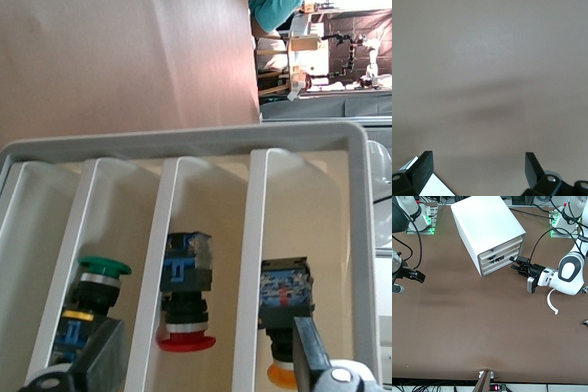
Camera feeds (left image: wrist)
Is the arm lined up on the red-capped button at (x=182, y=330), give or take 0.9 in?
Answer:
nope
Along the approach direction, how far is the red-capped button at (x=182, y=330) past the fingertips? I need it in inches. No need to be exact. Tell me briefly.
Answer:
4 in ahead.
